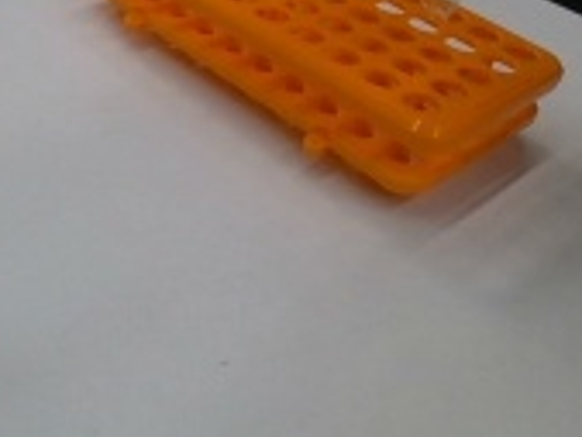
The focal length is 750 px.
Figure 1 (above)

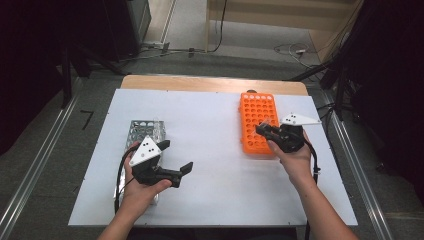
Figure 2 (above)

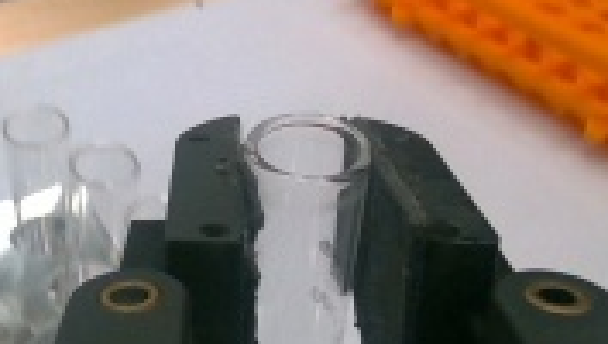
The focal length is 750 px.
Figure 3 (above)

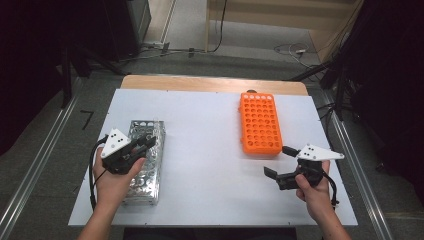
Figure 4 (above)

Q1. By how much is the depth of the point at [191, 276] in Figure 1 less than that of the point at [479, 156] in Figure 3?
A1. 8 cm

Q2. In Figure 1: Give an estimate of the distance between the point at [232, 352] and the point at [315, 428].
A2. 4 cm

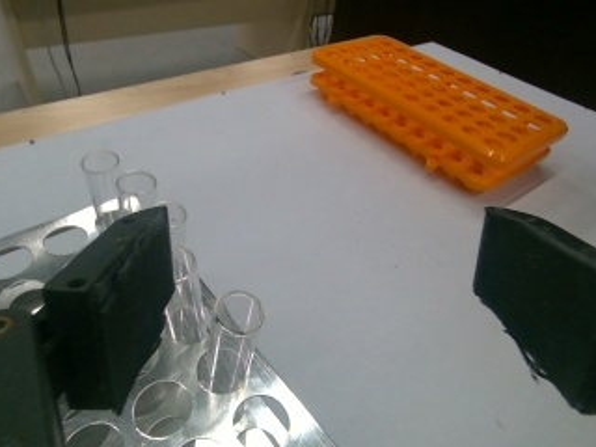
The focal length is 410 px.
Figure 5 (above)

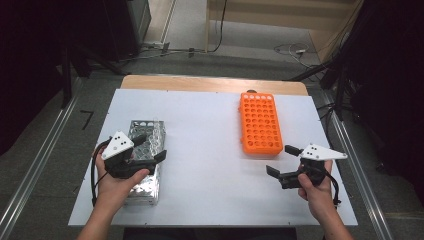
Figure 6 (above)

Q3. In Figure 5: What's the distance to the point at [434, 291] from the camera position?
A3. 28 cm

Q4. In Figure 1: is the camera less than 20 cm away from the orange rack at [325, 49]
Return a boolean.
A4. false

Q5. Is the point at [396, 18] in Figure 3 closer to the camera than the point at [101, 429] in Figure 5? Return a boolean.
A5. false

